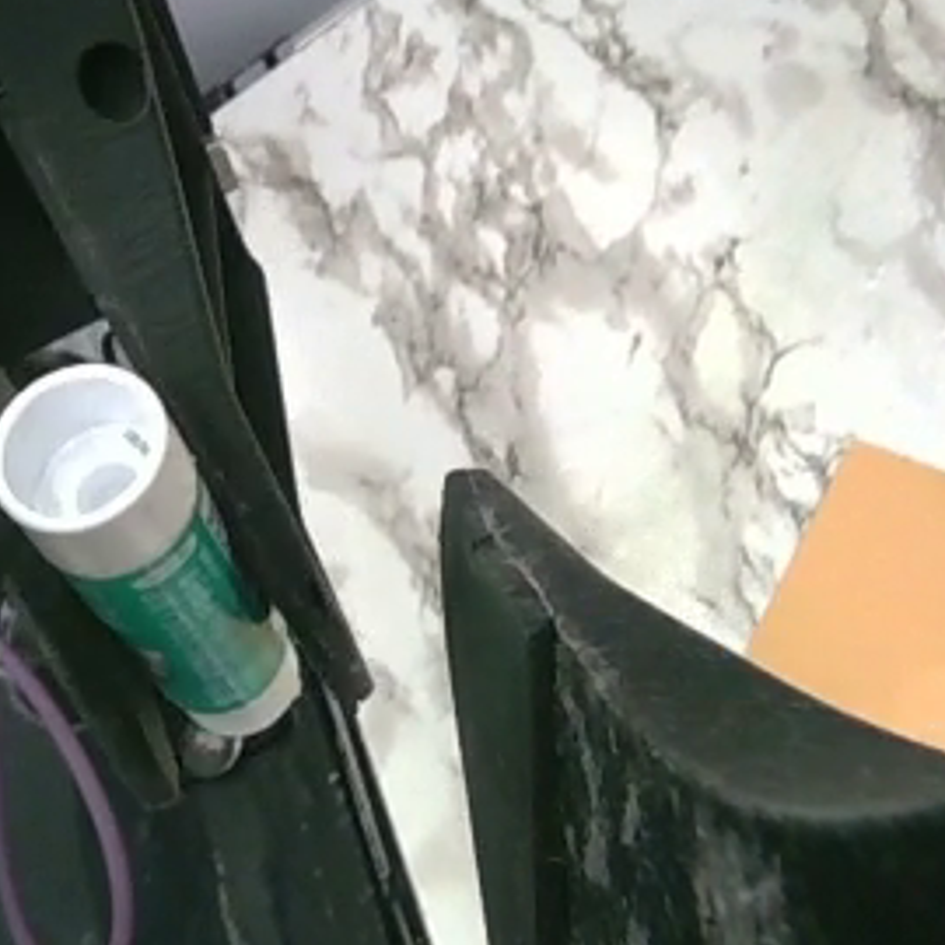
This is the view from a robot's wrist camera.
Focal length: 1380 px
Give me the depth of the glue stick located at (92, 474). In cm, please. 14.6 cm
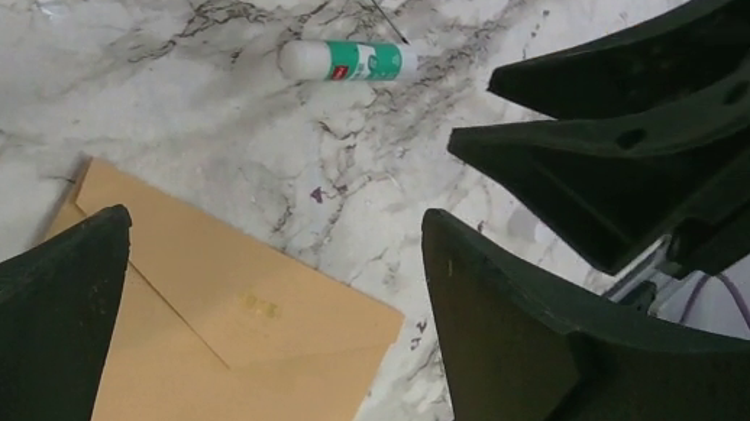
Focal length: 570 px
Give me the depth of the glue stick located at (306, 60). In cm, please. 25.3 cm
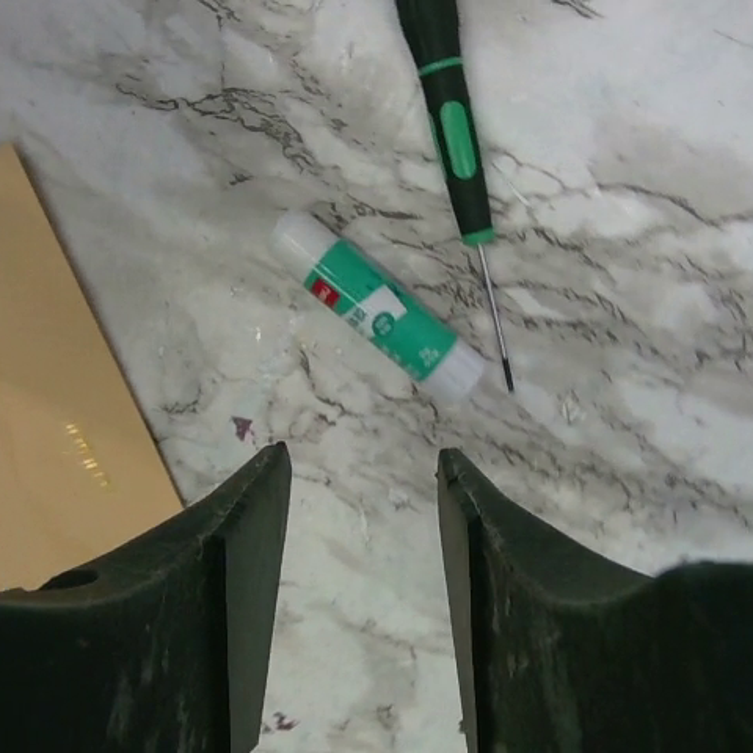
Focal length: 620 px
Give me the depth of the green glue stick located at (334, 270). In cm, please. 18.2 cm
